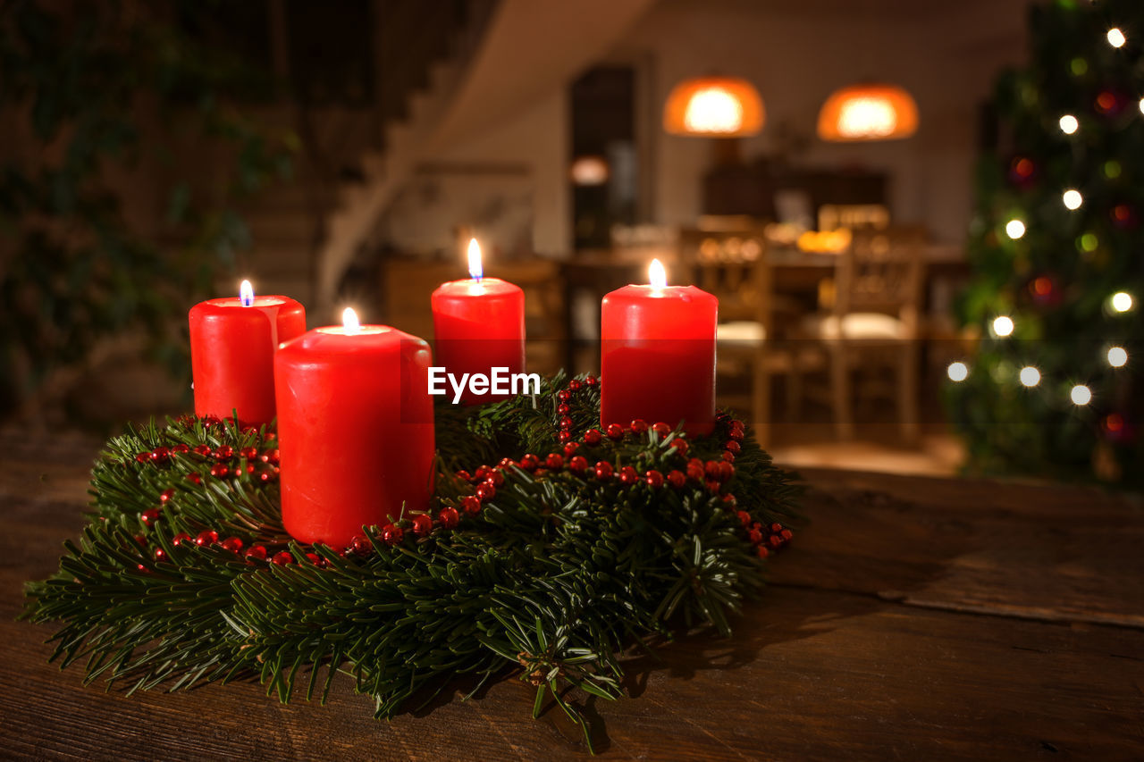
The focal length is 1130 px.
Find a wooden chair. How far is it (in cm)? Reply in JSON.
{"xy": [739, 312], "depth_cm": 481.2}
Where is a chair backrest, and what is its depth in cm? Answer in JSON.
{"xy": [731, 272], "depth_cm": 484.9}
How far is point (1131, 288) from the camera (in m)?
3.33
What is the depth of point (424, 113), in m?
6.94
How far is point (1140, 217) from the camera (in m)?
3.31
